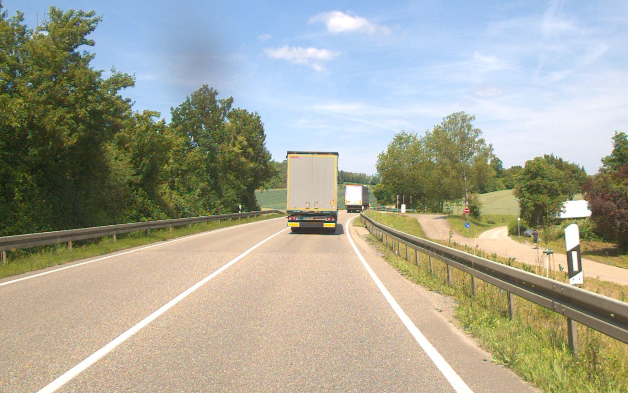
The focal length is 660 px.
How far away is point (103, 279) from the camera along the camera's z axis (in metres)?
13.4

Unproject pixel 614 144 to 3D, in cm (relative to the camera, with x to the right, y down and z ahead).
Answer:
(2917, -482, 6371)

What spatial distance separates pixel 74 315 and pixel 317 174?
77.1 feet

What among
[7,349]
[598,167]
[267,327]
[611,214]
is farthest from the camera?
[598,167]

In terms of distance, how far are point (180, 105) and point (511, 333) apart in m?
51.3

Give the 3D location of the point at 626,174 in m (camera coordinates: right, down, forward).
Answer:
(25.69, -1.74, 53.83)

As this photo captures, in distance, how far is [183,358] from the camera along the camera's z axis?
6.52 meters

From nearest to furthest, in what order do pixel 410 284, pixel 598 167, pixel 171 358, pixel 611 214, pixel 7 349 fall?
1. pixel 171 358
2. pixel 7 349
3. pixel 410 284
4. pixel 611 214
5. pixel 598 167

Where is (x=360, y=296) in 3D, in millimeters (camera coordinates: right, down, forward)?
(781, 1606, 11131)

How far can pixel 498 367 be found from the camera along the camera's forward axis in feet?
20.6

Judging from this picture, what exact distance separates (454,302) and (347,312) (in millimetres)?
1960

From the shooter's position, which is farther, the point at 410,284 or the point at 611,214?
the point at 611,214

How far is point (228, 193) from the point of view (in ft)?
192

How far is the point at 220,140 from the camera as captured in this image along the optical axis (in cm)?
6284

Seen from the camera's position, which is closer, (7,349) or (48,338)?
(7,349)

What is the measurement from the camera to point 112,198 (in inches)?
1313

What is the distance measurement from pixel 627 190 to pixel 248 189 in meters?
36.0

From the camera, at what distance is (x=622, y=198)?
5232 cm

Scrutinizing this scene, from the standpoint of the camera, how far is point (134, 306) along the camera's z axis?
9.85 meters

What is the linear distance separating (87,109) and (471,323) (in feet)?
60.9

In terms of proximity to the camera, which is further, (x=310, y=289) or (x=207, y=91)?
(x=207, y=91)

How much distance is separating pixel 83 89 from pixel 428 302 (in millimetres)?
17226

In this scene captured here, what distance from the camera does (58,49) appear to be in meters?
23.7
